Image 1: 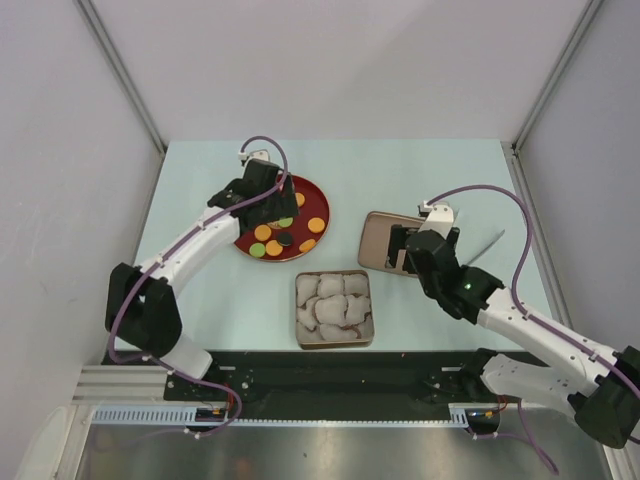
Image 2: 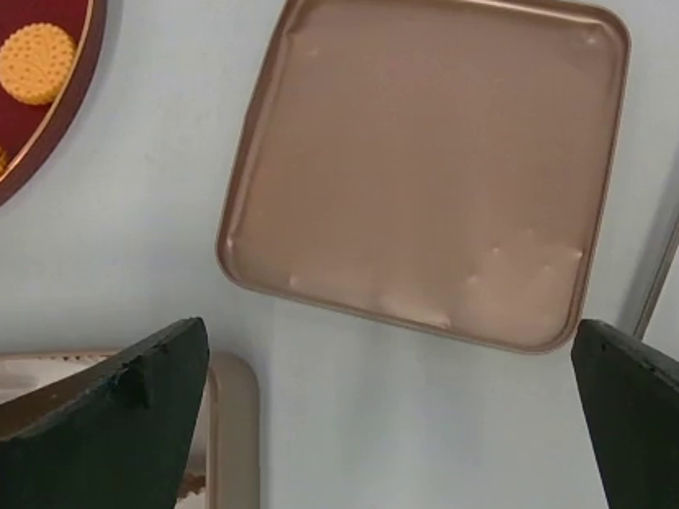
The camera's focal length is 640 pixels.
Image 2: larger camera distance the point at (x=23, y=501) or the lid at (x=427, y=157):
the lid at (x=427, y=157)
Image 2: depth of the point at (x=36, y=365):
31.3 cm
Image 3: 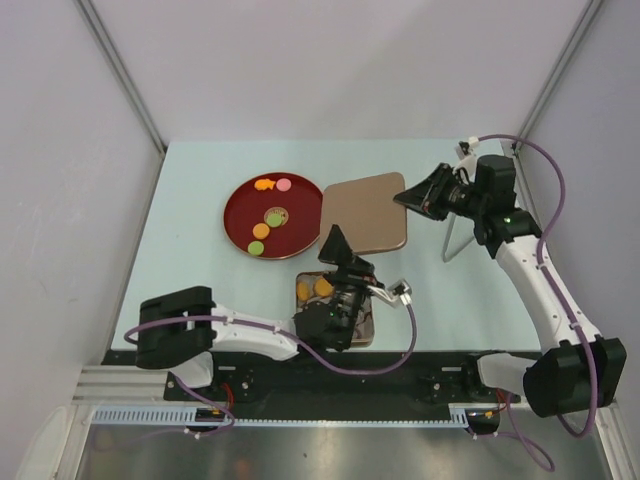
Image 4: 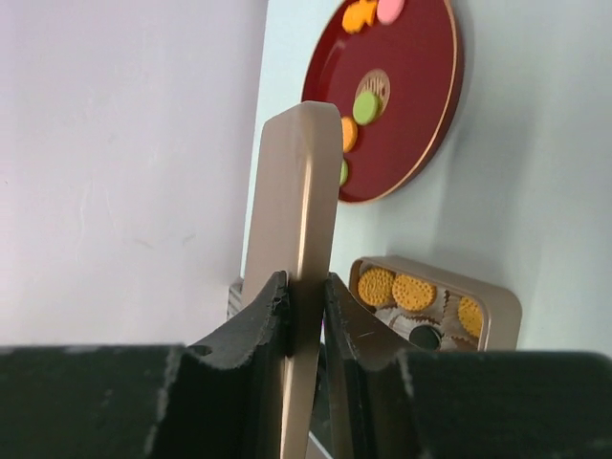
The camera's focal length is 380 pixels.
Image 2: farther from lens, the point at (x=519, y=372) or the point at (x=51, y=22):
the point at (x=51, y=22)
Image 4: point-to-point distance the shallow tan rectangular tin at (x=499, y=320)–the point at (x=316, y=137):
27.7 cm
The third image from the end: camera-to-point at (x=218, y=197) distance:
35.1 cm
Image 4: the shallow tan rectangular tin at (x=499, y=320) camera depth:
32.5 cm
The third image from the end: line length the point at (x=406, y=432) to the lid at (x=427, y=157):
13.8 cm
